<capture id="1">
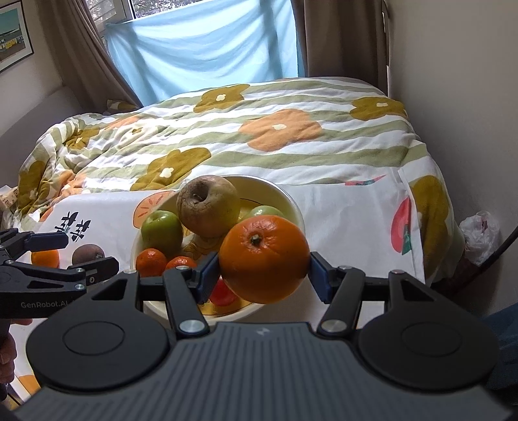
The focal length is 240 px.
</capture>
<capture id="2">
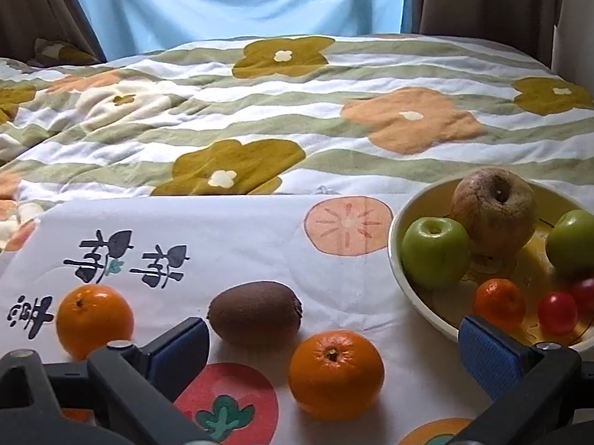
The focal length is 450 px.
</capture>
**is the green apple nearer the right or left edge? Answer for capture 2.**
Right.

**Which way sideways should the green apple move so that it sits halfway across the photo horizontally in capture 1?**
Right.

